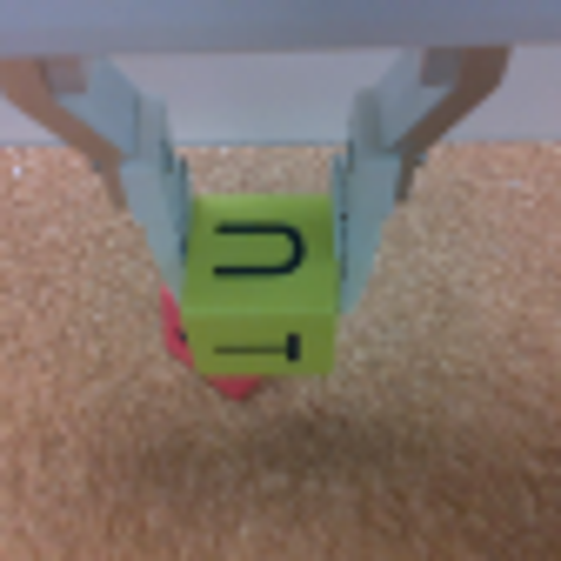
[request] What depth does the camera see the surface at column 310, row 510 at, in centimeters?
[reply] 22.7
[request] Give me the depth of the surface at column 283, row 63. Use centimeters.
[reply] 35.0
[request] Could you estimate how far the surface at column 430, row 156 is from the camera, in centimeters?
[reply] 36.5
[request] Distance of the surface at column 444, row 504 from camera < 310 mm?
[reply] yep
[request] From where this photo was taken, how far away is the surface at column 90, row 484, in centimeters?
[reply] 23.1
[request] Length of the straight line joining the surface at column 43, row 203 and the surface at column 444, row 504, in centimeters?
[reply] 22.1
